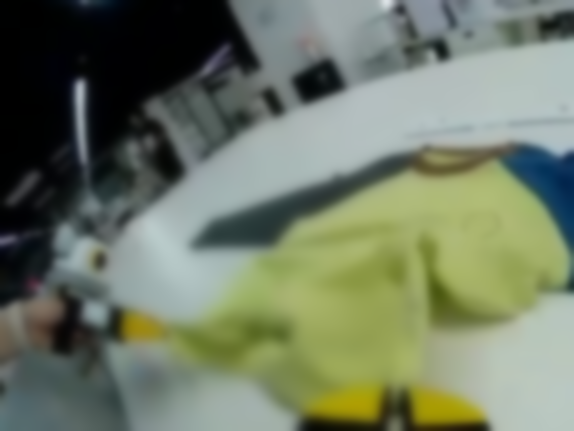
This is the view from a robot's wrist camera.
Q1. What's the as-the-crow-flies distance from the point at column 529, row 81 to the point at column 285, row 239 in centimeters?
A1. ~51.2 centimetres

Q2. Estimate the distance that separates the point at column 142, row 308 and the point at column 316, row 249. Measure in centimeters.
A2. ~37.9 centimetres

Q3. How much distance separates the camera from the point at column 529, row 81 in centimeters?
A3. ~44.8 centimetres

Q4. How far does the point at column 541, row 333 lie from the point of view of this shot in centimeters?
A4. ~13.8 centimetres

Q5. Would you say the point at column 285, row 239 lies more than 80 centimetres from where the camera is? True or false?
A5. False

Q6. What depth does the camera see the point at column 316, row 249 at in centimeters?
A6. ~34.8 centimetres

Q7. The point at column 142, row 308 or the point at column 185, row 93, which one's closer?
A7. The point at column 142, row 308

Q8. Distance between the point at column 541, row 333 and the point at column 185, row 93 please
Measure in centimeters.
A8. ~671.2 centimetres

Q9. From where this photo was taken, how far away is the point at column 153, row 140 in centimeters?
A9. ~605.9 centimetres

